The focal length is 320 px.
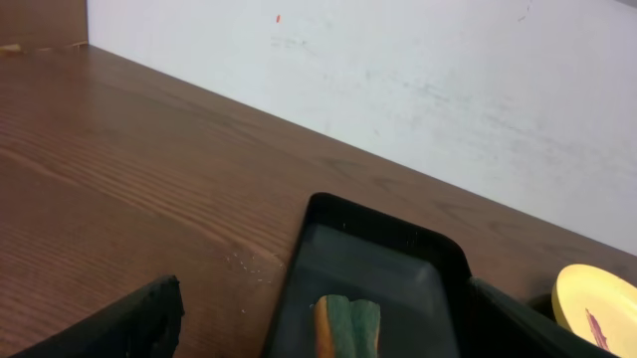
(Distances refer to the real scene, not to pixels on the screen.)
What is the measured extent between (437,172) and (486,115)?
0.125 metres

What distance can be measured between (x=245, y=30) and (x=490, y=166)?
0.474 meters

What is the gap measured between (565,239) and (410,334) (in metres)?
0.463

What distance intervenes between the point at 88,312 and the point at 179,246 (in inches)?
3.42

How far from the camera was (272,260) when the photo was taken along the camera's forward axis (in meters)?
0.323

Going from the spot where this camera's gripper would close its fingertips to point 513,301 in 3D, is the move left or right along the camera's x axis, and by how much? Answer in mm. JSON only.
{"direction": "right", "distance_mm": 46}

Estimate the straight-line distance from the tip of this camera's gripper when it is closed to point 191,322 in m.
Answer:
0.195

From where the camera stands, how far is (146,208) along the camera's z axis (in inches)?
12.81

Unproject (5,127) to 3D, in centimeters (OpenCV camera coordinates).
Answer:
(-34.9, -5.7, 35.4)

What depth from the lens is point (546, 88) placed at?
1.585ft

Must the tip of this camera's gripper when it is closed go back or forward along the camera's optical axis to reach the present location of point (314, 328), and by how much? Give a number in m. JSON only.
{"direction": "forward", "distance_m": 0.178}

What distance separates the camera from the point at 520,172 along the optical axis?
0.559 m

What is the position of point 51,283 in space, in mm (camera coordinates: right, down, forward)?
(-199, 77, 235)

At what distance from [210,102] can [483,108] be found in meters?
0.458

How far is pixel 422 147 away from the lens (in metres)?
0.566

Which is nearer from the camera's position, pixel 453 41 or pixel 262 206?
pixel 262 206

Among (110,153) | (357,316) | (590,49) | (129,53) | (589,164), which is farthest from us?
(129,53)

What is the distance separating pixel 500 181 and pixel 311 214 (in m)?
0.385

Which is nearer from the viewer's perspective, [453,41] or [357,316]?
[357,316]

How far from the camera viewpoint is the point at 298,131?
587 mm

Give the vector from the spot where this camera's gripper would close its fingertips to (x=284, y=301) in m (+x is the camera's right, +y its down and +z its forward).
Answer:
(-0.032, 0.074, 0.189)

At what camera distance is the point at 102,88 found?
0.492 m

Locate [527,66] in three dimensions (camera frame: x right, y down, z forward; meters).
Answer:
(0.303, -0.168, 0.473)

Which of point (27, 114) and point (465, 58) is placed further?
point (465, 58)

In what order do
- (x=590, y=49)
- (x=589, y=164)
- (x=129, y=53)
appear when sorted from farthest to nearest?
(x=129, y=53), (x=589, y=164), (x=590, y=49)

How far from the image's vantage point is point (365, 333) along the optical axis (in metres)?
0.247

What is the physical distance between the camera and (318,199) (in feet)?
1.234
